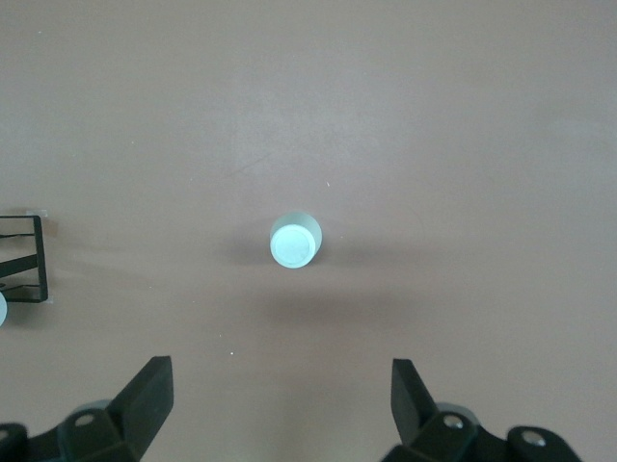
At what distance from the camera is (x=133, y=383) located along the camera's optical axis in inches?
5.01

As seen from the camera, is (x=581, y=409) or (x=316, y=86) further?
(x=581, y=409)

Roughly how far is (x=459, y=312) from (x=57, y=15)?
714 mm

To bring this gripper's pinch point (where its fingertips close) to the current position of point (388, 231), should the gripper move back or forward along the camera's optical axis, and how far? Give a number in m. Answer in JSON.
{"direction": "forward", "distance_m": 0.384}

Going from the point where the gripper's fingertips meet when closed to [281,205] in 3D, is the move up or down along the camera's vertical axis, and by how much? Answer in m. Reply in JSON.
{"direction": "up", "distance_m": 0.099}

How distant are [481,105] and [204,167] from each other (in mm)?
403

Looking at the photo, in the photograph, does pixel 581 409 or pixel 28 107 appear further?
pixel 581 409

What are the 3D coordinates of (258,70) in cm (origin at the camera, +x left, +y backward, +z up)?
(7.3, -51.8, 22.6)

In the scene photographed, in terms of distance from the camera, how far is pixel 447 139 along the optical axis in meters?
0.53

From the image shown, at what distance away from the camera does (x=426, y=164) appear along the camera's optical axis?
53.4cm

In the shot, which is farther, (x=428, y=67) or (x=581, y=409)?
(x=581, y=409)

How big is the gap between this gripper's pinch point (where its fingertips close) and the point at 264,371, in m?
0.45

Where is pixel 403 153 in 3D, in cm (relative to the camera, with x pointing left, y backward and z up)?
(-13.2, -53.2, 11.3)

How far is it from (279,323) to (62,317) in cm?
33.5

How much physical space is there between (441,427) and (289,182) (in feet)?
1.51

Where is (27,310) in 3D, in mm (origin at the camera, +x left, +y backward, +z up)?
(437, -569, -120)

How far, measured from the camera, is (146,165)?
1.762 ft

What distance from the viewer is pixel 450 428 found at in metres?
0.10

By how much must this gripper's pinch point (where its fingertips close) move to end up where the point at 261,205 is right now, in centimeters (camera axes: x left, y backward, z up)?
(6.1, -38.0, 9.9)

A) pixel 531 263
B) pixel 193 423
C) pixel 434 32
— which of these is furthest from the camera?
pixel 193 423

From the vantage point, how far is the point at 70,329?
0.57 m

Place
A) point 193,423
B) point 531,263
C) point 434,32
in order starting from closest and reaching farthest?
point 434,32 → point 531,263 → point 193,423

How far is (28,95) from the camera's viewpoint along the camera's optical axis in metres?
0.53

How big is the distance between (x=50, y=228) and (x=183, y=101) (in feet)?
0.91

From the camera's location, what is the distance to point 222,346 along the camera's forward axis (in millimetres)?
574

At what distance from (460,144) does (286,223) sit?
27.5 cm

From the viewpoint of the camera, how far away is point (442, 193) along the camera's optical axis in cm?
53.9
